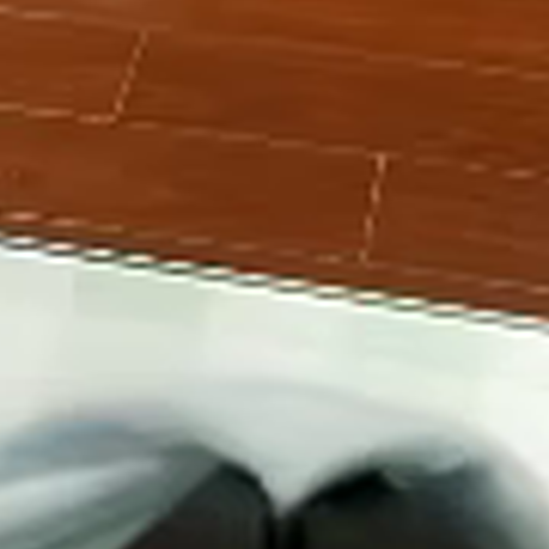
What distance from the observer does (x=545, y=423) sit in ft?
1.16

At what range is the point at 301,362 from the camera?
14.38 inches

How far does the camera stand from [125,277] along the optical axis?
38.1 cm

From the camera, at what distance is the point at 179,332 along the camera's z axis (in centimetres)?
37.1

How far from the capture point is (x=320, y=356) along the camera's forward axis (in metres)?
0.37

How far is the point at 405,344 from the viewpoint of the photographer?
36.7 cm

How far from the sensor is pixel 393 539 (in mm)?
156
